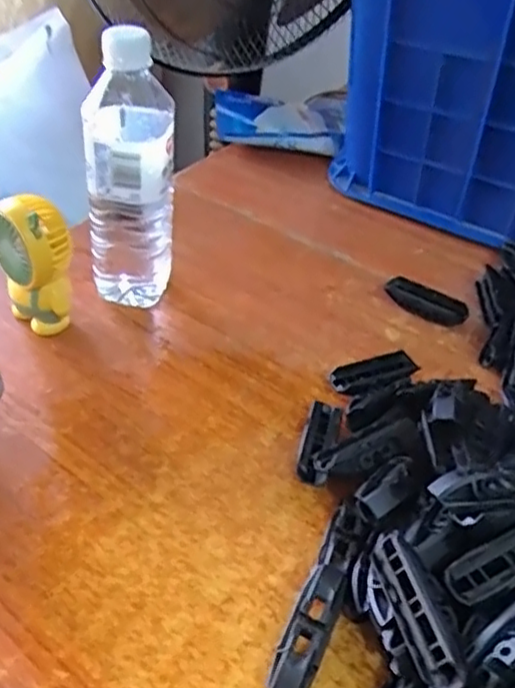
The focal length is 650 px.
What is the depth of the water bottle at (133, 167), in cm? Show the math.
Edge pixels: (128, 24), (128, 307)
True size ≈ 22.3 cm
Size in pixels = 307 - 24 = 283 px
Distance = focal length * true size / size in pixels = 650 * 22.3 / 283 = 51.2 cm
